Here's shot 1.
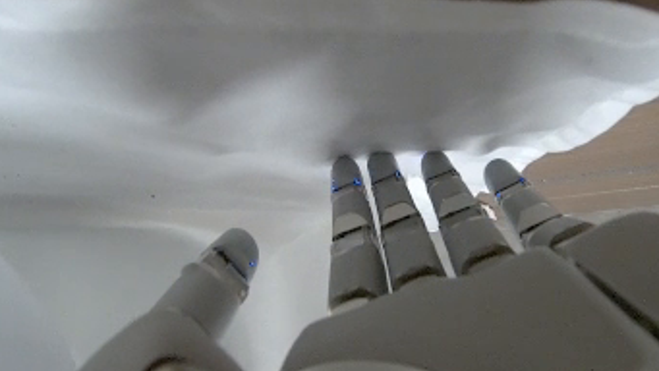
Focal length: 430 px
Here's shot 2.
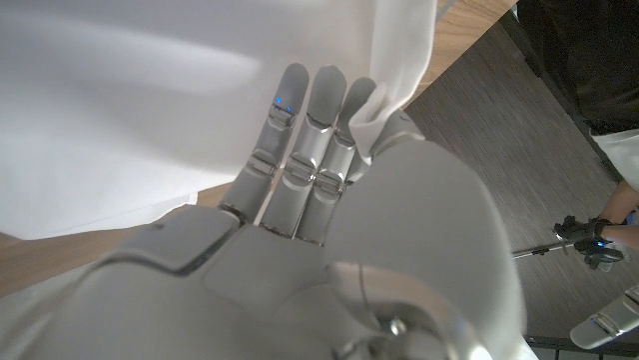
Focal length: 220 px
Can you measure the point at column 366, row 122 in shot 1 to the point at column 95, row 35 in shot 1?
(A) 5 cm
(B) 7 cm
(B)
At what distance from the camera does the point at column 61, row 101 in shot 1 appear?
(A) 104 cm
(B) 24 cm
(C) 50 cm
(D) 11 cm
(D)
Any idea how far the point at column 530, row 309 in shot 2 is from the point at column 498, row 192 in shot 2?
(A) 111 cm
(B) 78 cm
(B)
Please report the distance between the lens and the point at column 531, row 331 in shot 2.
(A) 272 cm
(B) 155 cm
(B)
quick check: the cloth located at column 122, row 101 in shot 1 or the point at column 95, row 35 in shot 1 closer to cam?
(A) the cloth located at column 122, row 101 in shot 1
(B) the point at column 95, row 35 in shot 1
(B)
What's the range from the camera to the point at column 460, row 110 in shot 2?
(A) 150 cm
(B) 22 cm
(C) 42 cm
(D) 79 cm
(A)
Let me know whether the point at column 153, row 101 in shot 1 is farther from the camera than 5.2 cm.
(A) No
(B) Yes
(B)
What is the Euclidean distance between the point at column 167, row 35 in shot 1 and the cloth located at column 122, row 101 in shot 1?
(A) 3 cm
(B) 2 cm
(A)
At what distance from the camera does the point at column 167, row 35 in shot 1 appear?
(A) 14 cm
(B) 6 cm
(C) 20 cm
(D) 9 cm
(D)
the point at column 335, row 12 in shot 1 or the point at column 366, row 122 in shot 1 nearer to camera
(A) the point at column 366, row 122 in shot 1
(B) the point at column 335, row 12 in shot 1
(B)
